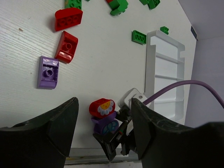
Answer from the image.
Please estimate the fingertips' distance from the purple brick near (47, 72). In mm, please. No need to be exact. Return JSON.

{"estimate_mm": 174}

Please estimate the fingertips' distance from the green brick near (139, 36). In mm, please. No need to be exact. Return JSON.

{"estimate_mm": 370}

